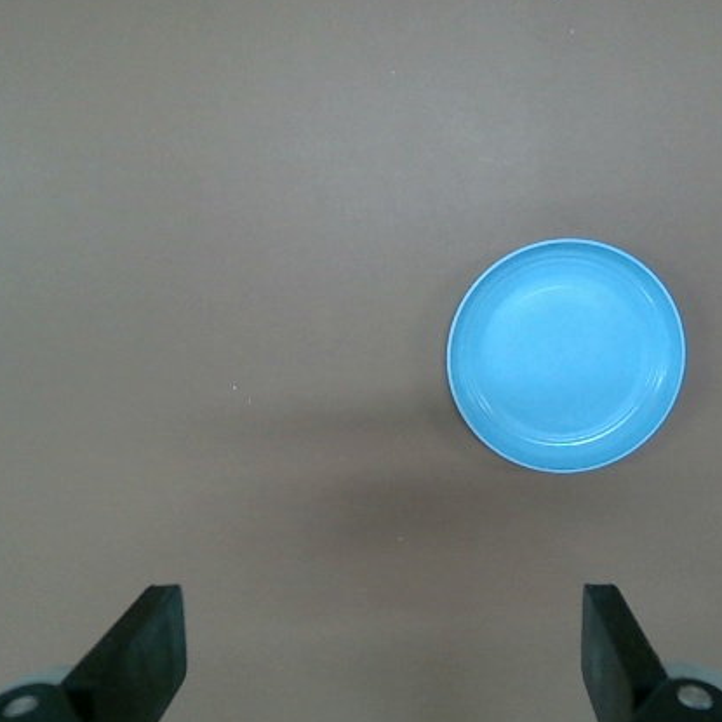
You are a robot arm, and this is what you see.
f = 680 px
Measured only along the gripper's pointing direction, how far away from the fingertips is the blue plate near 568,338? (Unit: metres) In the pointing direction, the distance still to close between the jaws and the blue plate near 568,338 is 0.413 metres.
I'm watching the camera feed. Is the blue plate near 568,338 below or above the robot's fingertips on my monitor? The blue plate near 568,338 appears above the robot's fingertips in the frame.
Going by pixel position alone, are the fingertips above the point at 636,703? Yes.
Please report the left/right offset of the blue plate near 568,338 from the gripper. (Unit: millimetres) The TCP must translate sideways to align with the blue plate near 568,338, by 128 millimetres right.
